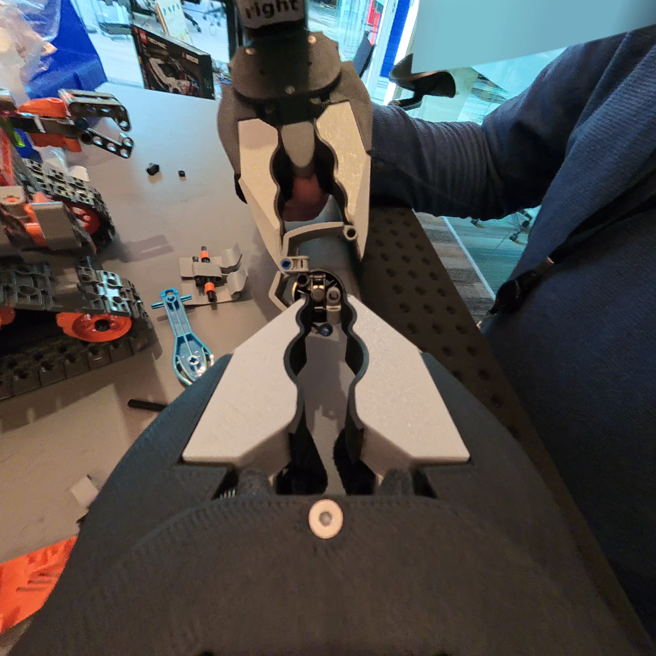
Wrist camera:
### distance point <257, 373> and point <192, 347>
I need it in centimetres.
roughly 13.5 cm

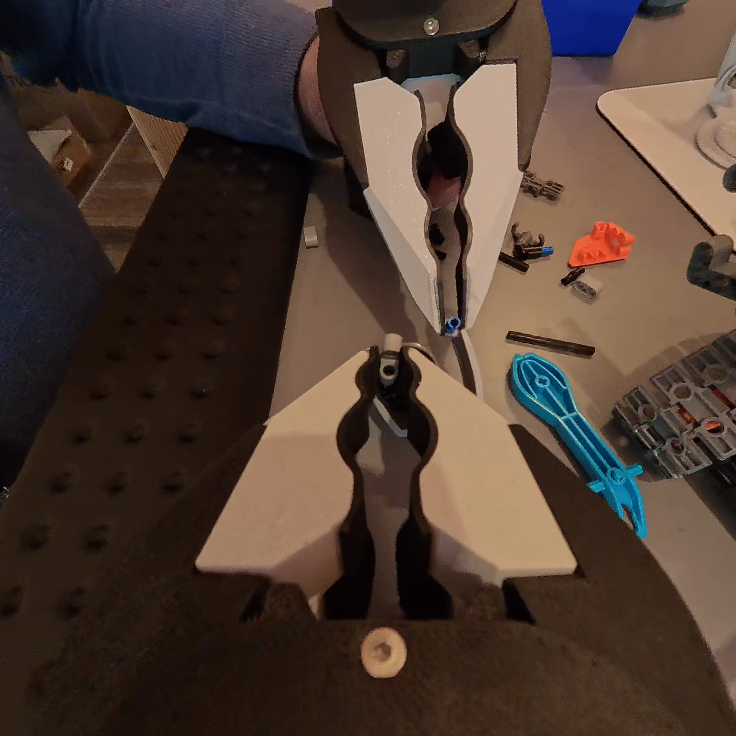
### distance point <576, 72> and point <297, 268>
I need it in centimetres.
roughly 35.6 cm

